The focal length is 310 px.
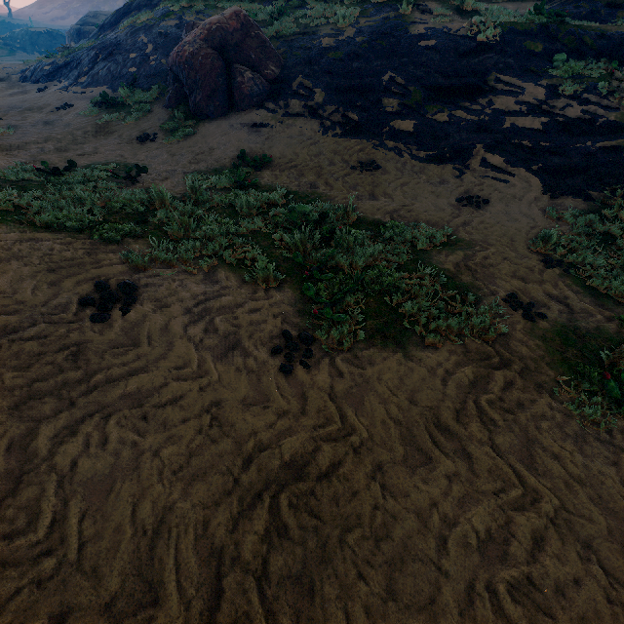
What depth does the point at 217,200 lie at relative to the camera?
627 cm

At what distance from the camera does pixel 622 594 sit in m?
1.87

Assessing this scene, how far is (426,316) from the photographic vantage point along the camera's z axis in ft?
12.5

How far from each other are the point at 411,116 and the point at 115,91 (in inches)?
482

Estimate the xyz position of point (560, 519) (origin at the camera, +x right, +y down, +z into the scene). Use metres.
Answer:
(1.73, 1.44, 2.17)

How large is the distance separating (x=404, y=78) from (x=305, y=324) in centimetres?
996

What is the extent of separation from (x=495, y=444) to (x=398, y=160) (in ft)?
24.9

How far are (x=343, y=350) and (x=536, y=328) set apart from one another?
247 centimetres

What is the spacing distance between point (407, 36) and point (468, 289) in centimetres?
1057

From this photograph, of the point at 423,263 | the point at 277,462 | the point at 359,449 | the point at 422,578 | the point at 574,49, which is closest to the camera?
the point at 422,578

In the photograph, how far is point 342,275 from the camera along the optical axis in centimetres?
423

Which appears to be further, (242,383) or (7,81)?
(7,81)

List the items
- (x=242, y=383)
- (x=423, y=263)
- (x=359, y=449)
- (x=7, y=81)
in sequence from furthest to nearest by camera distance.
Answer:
(x=7, y=81)
(x=423, y=263)
(x=242, y=383)
(x=359, y=449)

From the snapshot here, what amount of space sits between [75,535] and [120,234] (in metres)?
3.98

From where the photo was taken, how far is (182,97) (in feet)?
36.8

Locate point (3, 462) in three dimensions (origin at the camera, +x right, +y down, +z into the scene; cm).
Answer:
(-198, 97, 201)

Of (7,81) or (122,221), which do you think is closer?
(122,221)

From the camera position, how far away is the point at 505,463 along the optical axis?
8.07ft

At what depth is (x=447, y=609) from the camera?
1767 mm

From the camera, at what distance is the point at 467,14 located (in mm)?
11281

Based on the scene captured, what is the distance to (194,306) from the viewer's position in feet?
11.8

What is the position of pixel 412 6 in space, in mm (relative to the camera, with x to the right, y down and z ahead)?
(3654, -11067, 11297)

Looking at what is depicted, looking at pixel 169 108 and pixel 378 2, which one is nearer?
pixel 169 108
